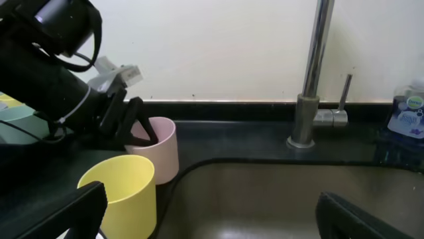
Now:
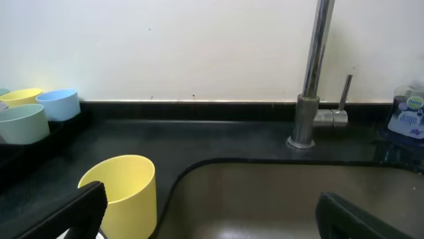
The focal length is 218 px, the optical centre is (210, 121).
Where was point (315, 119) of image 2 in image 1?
[315, 119]
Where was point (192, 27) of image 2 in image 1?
[192, 27]
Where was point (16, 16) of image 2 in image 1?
hidden
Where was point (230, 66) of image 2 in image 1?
[230, 65]
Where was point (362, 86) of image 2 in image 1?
[361, 86]
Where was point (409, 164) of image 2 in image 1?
[409, 164]
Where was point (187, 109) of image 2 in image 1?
[186, 109]
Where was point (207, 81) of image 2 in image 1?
[206, 81]
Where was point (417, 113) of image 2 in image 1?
[416, 113]
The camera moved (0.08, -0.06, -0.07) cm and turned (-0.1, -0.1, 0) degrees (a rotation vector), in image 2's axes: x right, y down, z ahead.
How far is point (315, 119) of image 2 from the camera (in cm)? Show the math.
In image 1: (315, 119)
Lens distortion: small
With the camera's turn undone = (315, 119) rotated by (0.1, 0.1, 0) degrees = (315, 119)
Shift in x = 315 - 315 = 0 px, too small to triangulate
Depth by eye ≈ 38.9 cm
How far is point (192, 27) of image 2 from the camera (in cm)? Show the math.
In image 1: (192, 27)
Lens distortion: small
With the camera's turn undone = (192, 27) rotated by (0.1, 0.1, 0) degrees = (192, 27)
Shift in x = 192 - 192 = 0 px, too small to triangulate
Depth by eye ≈ 44.3 cm
